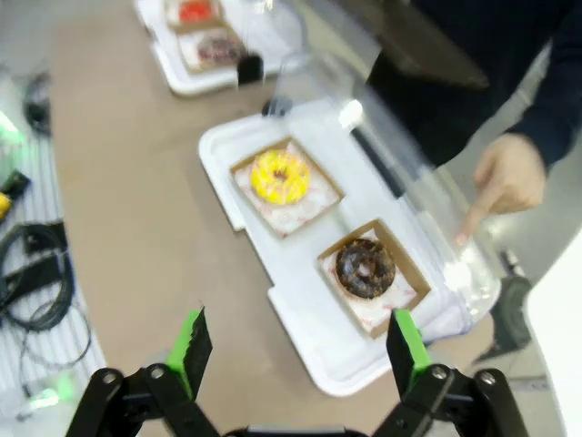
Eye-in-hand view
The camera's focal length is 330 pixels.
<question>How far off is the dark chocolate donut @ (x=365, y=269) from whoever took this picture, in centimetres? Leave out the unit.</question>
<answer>46.7</answer>
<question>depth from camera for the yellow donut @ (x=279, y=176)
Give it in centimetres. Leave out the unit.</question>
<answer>50.5</answer>
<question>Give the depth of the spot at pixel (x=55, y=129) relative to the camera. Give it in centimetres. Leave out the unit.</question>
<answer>50.1</answer>
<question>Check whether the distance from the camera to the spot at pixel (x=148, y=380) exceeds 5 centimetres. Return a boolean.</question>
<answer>True</answer>
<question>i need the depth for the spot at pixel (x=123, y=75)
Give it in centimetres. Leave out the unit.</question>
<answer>57.6</answer>
